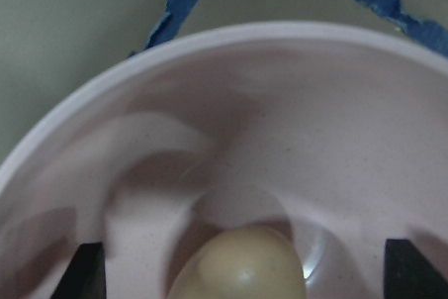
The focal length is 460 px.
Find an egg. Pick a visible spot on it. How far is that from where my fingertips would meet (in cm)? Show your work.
Where the fingertips would meet: at (240, 253), depth ≈ 16.0 cm
Egg: at (243, 279), depth ≈ 14.3 cm
Forward = object depth - fingertip depth = 14.3 - 16.0 = -1.7 cm
Right of the fingertips ≈ 0.0 cm
Down from the fingertips ≈ 0.2 cm
Straight-line distance = sqrt(forward^2 + right^2 + down^2) = sqrt((-1.7)^2 + 0.0^2 + 0.2^2) = 1.7 cm
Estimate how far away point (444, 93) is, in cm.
16.2
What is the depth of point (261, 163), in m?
0.161
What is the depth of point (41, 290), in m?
0.156
